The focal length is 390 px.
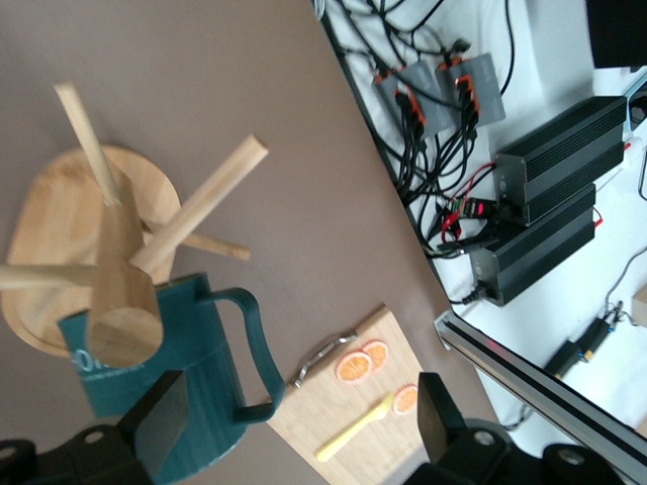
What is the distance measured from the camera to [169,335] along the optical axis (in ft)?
0.629

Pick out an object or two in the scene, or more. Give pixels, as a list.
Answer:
- cup (192,384)

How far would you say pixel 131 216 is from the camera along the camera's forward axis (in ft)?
0.786

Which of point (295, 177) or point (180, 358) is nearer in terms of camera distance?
point (180, 358)

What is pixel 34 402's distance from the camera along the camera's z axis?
0.408 meters

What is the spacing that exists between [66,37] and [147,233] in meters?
0.203

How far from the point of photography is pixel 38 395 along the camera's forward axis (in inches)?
16.04

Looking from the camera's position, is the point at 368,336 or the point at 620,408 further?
the point at 620,408

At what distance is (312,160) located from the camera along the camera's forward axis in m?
0.464

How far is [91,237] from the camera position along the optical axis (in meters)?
0.372

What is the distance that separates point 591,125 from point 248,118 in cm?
54.3

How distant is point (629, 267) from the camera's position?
956 mm

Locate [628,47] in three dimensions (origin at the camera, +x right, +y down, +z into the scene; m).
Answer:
(0.474, -0.313, 0.613)

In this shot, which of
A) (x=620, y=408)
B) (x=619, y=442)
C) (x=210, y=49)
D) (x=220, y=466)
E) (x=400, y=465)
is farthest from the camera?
(x=620, y=408)

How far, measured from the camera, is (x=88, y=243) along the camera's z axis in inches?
14.65

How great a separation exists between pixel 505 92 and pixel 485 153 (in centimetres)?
9.1

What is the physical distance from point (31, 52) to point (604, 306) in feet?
3.838

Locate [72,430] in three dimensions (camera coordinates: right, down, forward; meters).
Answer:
(-0.286, 0.207, 0.436)
